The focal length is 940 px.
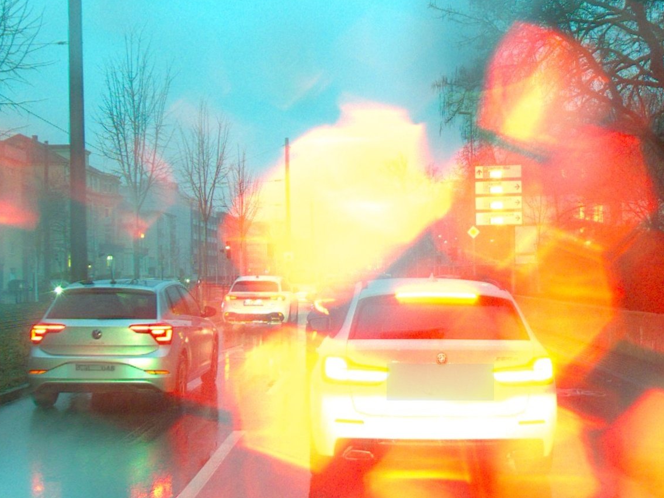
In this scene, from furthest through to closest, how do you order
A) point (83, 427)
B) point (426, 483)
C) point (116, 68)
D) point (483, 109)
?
point (483, 109)
point (116, 68)
point (83, 427)
point (426, 483)

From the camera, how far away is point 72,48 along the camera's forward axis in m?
19.4

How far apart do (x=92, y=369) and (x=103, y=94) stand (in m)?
15.0

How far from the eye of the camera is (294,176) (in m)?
61.5

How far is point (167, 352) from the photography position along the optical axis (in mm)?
10488

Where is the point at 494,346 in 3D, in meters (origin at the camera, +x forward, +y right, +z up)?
(6.30, 1.10, -0.63)

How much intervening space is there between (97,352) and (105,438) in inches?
34.9

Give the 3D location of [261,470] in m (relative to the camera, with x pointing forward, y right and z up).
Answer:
(6.30, -0.47, -1.41)

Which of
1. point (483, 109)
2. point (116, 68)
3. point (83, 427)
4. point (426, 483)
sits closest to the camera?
point (426, 483)

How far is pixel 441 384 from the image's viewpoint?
6.27m

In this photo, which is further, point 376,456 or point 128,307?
point 128,307

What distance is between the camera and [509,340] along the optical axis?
249 inches

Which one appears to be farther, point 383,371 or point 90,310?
point 90,310

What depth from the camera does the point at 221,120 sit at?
3441 centimetres

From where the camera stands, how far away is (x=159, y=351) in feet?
34.4

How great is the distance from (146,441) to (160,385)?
59 cm

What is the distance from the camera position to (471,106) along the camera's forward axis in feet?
99.0

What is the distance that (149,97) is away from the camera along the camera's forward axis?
2467cm

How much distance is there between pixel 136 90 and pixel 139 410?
50.9 feet

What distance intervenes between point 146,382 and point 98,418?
0.62 metres

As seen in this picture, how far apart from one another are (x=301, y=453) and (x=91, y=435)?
15.7 feet

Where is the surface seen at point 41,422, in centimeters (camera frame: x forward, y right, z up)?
(994, -300, -172)

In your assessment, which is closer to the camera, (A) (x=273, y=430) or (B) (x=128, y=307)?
(A) (x=273, y=430)
